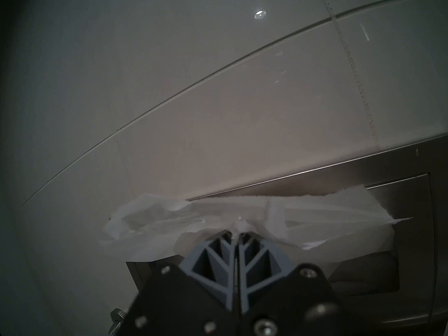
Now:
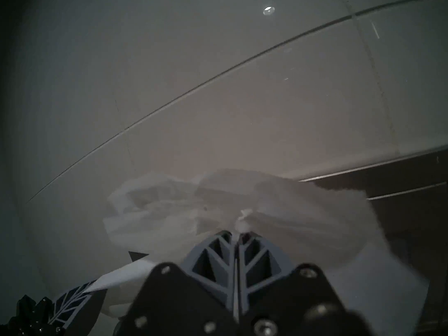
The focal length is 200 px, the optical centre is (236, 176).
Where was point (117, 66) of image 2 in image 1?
[110, 69]
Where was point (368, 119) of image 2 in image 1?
[349, 116]
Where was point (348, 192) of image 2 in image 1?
[331, 185]
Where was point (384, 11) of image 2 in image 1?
[363, 12]
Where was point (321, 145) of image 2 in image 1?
[304, 142]
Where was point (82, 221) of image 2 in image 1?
[76, 223]
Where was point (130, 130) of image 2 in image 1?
[123, 131]
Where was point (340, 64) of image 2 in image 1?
[321, 65]
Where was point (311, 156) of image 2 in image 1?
[296, 153]
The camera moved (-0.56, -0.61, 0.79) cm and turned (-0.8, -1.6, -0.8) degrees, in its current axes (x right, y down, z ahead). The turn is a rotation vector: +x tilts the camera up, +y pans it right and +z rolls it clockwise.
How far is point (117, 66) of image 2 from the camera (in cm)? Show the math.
Same point in image 1: (110, 69)
Lens distortion: too large to triangulate
Depth ≈ 25.6 cm
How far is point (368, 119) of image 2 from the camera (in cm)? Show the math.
Same point in image 1: (349, 116)
Lens distortion: too large to triangulate
Depth ≈ 14.9 cm
